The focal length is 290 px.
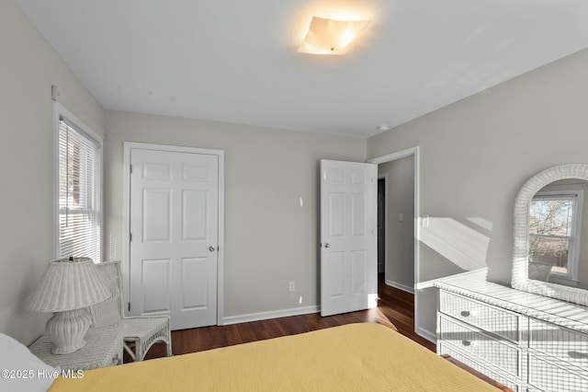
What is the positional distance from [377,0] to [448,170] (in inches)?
75.7

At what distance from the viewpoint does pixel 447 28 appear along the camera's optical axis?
5.46ft

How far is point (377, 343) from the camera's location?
1495 millimetres

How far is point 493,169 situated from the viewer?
2.44 metres

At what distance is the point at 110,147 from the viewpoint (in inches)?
120

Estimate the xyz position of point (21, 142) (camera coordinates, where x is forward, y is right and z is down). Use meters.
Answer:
(1.54, -1.43, -0.28)

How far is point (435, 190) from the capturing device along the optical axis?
2.99 metres

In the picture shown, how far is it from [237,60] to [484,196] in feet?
7.50

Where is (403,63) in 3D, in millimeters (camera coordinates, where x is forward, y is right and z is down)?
(2070, 779, -936)

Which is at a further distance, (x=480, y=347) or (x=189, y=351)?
(x=189, y=351)

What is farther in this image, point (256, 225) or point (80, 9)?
point (256, 225)

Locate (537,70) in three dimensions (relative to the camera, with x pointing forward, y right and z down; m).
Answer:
(2.13, 1.79, -0.92)

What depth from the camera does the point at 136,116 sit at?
314 centimetres

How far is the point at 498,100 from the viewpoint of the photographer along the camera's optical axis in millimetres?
2406

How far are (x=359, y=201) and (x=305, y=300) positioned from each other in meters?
1.50

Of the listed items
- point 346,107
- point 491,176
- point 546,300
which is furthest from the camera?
point 346,107

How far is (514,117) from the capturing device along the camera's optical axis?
7.55 feet

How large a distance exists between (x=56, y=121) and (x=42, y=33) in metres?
0.51

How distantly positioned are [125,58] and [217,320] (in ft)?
9.08

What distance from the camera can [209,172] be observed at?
3379 millimetres

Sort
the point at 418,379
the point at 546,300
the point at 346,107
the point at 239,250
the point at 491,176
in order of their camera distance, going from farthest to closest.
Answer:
the point at 239,250 > the point at 346,107 > the point at 491,176 > the point at 546,300 > the point at 418,379

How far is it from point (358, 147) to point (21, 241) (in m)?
3.66
